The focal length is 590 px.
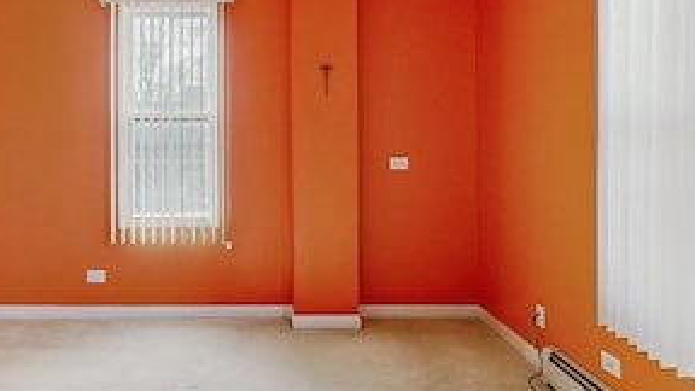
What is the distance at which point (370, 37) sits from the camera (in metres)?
4.19

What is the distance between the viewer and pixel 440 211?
4.46 metres

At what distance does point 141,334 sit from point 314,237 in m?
1.32

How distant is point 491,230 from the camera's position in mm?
4289

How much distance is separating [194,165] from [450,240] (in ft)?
6.22

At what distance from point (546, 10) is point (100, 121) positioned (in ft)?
9.58

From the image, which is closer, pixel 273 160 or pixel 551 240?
pixel 551 240

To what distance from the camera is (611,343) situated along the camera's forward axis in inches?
120

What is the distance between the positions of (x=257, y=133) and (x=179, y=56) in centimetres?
78

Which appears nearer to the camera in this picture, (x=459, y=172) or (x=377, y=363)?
(x=377, y=363)

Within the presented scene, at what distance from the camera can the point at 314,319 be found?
4.16 m

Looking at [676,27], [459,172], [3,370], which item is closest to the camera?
[676,27]

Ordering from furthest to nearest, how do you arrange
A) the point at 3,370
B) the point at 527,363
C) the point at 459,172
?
1. the point at 459,172
2. the point at 527,363
3. the point at 3,370

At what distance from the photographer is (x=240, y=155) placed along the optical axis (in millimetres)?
4148

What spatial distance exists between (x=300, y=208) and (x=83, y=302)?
5.57ft

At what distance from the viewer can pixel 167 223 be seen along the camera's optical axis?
4.05m

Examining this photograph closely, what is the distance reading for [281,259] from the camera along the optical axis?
4308 mm

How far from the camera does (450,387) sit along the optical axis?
336cm

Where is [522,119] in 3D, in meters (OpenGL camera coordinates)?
(0.99, 0.48, -3.75)

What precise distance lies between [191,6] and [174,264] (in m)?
1.84

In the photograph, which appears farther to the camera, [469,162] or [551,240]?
[469,162]

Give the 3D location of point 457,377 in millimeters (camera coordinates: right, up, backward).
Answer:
(530, -948, -3492)

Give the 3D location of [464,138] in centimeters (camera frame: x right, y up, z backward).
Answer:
(77, 43, -442)
